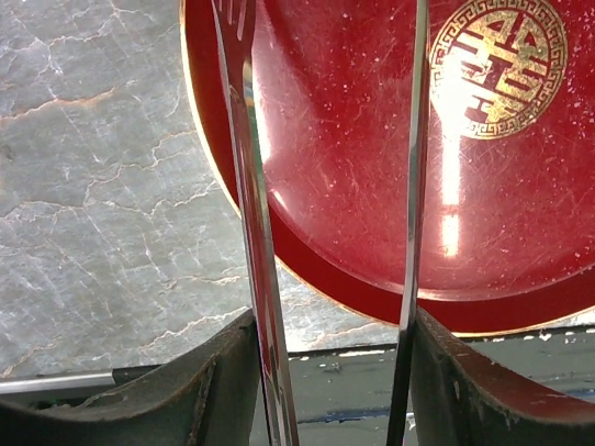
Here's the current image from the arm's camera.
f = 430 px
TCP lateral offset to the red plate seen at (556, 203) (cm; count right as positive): +13
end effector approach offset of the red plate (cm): 11
